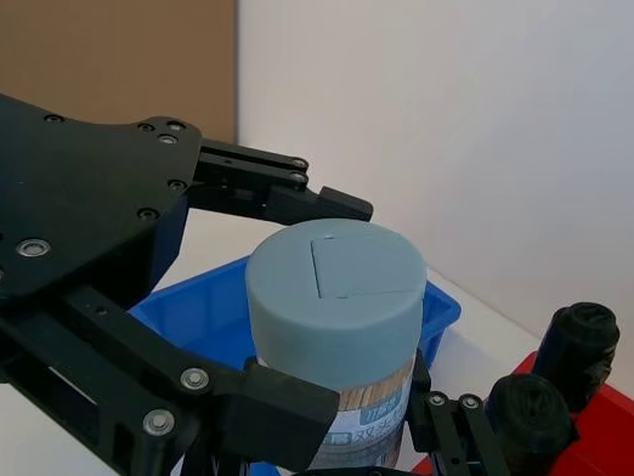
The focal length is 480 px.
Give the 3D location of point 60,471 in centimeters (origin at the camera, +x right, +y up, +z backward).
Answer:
(-18.7, -17.1, -35.4)

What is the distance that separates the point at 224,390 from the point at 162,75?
2.329ft

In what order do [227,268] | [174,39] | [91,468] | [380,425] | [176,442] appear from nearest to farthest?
[176,442]
[380,425]
[91,468]
[227,268]
[174,39]

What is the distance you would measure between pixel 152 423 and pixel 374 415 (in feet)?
0.163

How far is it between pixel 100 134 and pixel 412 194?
0.478 metres

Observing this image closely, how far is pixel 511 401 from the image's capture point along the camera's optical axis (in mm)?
228

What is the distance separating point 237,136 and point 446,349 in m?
0.544

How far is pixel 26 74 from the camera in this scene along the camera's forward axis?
605 mm

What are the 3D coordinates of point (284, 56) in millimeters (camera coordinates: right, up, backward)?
(-47, 265, -687)

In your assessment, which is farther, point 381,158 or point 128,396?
point 381,158

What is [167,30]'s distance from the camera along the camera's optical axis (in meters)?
0.685

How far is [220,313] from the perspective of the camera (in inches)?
18.30

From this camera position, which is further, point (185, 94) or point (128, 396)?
point (185, 94)

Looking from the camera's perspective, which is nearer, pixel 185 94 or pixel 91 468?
pixel 91 468

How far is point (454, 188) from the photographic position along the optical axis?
1.761 ft

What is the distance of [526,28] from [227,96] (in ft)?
1.690

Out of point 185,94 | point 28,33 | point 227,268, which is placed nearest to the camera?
point 227,268

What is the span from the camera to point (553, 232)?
18.20 inches

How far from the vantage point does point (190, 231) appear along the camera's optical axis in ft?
2.075

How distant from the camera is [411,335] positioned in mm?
107

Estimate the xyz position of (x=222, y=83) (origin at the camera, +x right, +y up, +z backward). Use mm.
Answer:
(-156, 257, -786)

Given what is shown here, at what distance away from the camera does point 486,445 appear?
113 millimetres

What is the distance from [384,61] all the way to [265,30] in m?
0.239
